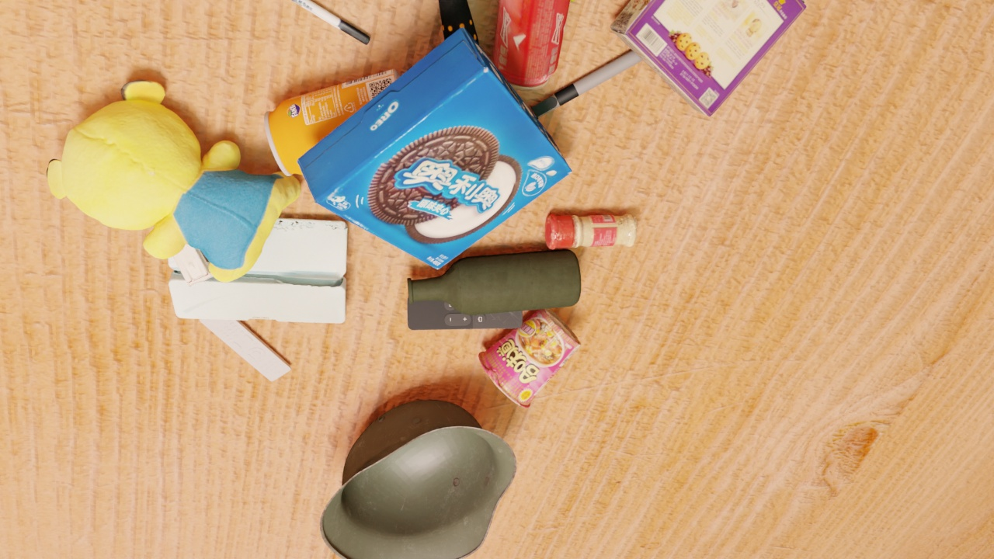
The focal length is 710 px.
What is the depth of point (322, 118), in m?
0.68
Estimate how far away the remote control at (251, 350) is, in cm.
89.7
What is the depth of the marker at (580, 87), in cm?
76.9
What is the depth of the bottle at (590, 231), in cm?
86.4
